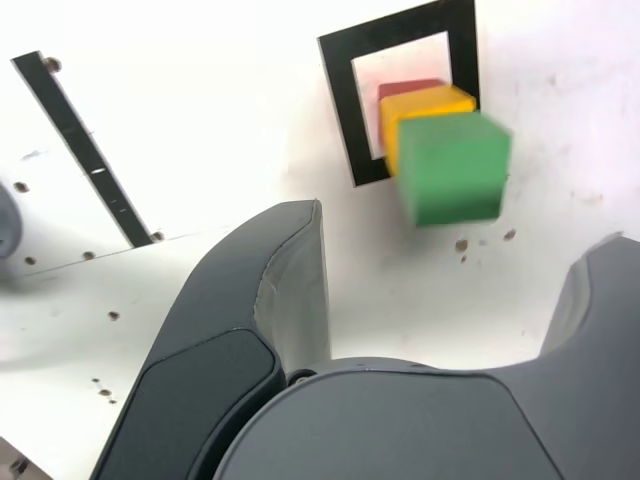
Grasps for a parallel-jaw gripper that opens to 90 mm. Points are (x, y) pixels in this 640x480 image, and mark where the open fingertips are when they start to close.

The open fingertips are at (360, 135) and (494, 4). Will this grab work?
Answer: No

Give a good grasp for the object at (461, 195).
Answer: [[358, 170], [523, 139]]

